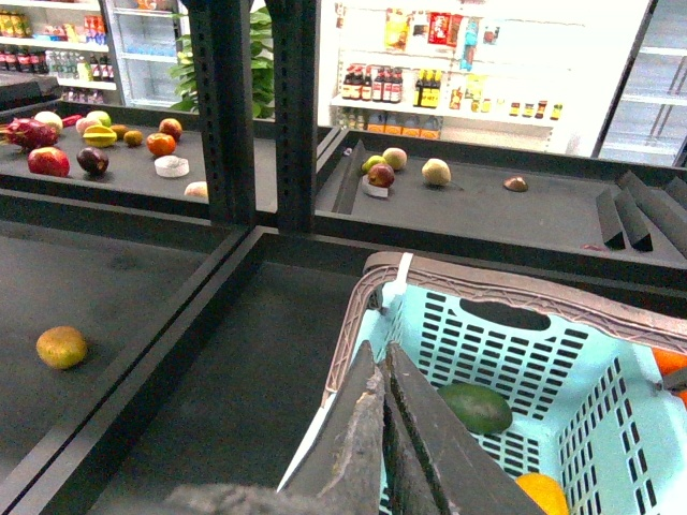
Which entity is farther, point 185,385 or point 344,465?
point 185,385

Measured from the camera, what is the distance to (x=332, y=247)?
86.5 cm

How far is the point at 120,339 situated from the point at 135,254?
0.908 ft

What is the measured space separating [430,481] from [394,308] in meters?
0.433

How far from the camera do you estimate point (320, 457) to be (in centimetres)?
6.6

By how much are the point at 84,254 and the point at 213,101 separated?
16.91 inches

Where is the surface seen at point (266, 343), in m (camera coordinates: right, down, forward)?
(-0.123, 0.129, 0.691)

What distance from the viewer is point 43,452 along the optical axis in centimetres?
44.7

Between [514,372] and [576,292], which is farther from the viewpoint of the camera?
[514,372]

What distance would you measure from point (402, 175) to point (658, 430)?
1160 mm

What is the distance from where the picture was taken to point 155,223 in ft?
2.978

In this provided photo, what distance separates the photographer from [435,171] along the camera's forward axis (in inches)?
52.89

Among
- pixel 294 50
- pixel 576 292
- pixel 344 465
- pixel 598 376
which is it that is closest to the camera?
pixel 344 465

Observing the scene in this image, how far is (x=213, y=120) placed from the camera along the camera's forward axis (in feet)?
2.600

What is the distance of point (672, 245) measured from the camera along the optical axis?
1092 millimetres

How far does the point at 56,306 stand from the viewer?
2.437ft

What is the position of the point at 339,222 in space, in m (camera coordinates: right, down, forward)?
(-0.007, -0.090, 0.945)

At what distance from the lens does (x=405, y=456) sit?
7.2cm

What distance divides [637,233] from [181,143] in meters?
1.475

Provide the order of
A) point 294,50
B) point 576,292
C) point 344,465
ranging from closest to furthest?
1. point 344,465
2. point 576,292
3. point 294,50

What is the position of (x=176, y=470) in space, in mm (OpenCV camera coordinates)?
(-195, 242, 497)

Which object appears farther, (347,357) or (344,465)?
(347,357)

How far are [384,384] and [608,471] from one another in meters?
0.428
